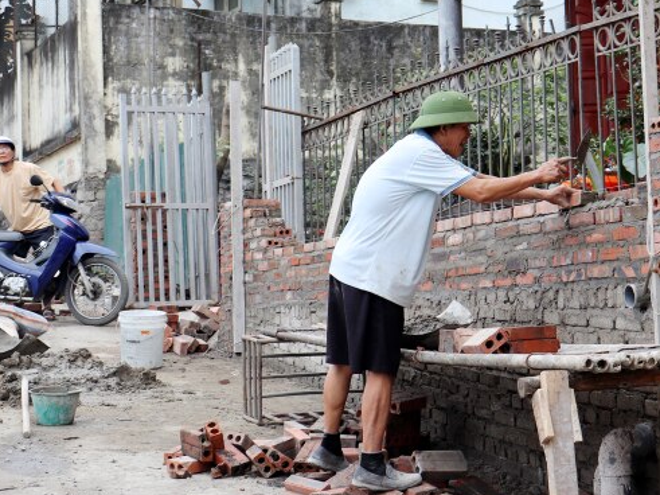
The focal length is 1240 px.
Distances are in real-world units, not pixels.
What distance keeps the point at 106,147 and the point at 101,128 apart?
238 millimetres

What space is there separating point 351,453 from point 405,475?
1.70ft

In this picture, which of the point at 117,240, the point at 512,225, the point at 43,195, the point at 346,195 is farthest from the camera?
the point at 117,240

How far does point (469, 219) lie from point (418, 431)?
1163 mm

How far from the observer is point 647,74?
16.6ft

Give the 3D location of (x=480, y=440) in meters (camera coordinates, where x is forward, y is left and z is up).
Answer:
(6.51, -0.79, -1.01)

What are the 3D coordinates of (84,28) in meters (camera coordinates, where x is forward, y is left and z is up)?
(15.00, 2.96, 2.63)

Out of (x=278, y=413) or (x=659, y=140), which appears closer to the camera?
(x=659, y=140)

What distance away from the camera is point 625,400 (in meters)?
5.18

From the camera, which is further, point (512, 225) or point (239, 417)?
point (239, 417)

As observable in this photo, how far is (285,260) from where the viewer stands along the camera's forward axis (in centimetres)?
968

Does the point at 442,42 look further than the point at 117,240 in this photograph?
No

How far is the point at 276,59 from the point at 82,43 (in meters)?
4.97

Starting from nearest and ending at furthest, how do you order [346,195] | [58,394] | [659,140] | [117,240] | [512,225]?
[659,140], [512,225], [58,394], [346,195], [117,240]

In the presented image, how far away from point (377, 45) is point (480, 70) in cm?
963

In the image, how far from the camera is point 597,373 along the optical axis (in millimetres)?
4097

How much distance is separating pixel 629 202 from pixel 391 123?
2.97 m

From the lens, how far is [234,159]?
418 inches

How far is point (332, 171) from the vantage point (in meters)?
9.41

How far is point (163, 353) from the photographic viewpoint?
10197 mm

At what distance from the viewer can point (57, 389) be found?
7647mm

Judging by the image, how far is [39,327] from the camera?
1014cm

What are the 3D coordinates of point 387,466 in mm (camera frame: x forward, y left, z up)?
(5619, -262, -984)
